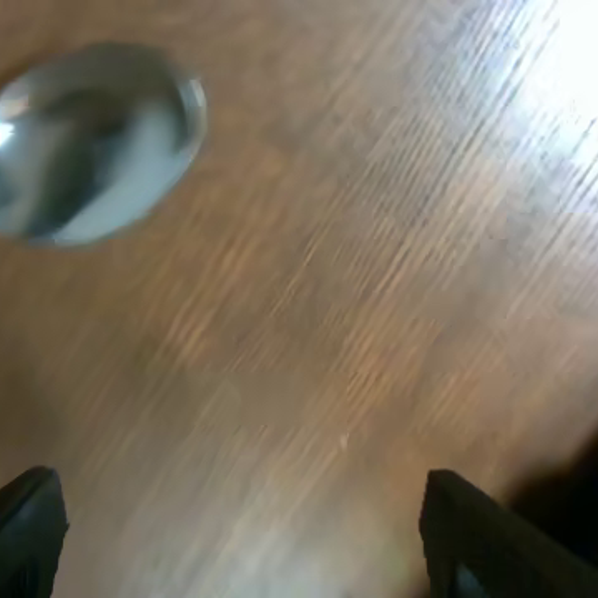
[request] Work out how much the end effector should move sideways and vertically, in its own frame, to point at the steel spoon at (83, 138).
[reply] left 1.5in and up 2.0in
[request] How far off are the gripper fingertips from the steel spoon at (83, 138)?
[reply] 3.6in
